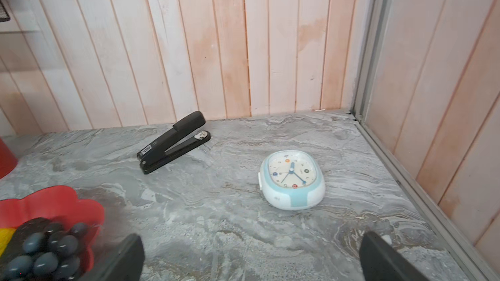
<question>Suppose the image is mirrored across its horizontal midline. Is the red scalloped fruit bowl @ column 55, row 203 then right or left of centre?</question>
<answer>left</answer>
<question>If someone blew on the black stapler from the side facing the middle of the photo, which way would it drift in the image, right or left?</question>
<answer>left</answer>
